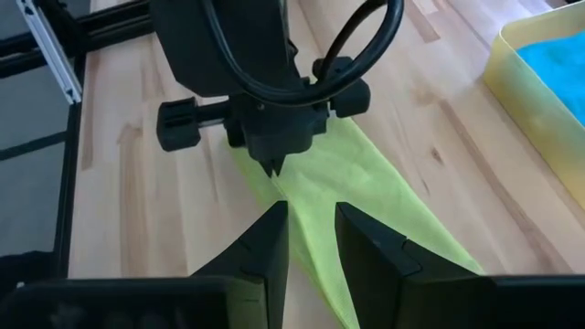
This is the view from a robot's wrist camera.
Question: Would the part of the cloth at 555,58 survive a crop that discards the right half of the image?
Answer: no

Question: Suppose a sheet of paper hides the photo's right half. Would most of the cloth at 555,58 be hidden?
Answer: yes

